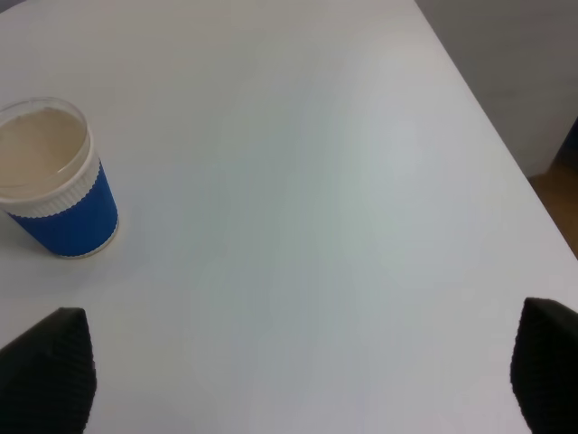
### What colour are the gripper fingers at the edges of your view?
The gripper fingers are black.

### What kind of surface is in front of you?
A smooth, pale tabletop.

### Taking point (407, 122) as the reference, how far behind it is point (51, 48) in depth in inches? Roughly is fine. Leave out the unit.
3

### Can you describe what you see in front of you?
I see a mostly empty, light-coloured table with a single round container near its left side, blue on the lower part and pale at the top. My two dark gripper fingers show at the lower left and right. Past the table's right edge there is a darker area.

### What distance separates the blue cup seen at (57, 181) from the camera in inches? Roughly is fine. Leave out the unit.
13

